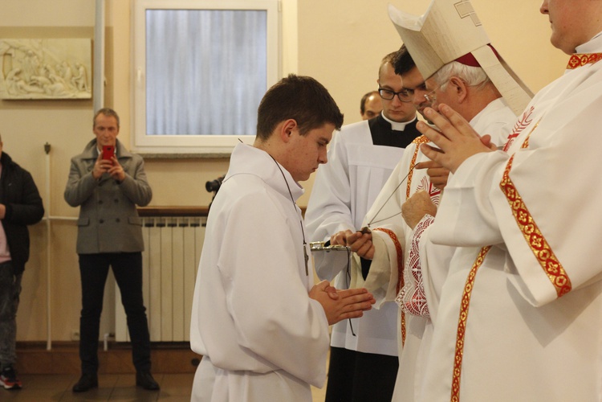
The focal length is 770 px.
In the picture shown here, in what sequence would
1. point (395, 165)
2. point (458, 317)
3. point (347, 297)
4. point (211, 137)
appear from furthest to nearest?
point (211, 137) → point (395, 165) → point (347, 297) → point (458, 317)

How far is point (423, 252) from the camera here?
6.66 feet

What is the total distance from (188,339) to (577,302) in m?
4.67

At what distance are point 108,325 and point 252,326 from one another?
440 cm

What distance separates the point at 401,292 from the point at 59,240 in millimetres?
4252

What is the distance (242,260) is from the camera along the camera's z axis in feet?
6.31

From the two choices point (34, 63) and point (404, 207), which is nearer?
point (404, 207)

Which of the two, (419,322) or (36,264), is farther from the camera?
(36,264)

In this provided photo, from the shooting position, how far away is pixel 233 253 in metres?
1.94

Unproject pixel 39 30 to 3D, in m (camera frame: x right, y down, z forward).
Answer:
(-2.03, -1.33, 5.98)

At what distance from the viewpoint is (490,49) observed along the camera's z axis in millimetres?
2158

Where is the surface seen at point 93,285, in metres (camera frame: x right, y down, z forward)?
(-1.41, 0.57, 5.22)

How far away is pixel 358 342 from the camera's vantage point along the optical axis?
9.79 ft

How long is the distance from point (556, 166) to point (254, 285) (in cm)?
79

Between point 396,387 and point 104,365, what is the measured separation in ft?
12.9

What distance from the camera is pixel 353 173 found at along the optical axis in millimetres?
3385

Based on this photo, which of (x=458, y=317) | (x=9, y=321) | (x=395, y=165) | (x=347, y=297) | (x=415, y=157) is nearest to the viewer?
(x=458, y=317)

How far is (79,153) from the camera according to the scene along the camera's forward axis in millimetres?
5793

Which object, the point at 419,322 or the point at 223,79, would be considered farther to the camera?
the point at 223,79

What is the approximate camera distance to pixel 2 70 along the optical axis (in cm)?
593

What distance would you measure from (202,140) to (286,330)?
4553 millimetres

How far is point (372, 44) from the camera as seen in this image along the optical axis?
561 cm

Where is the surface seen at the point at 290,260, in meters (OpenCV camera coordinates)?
(-0.03, 0.15, 1.96)
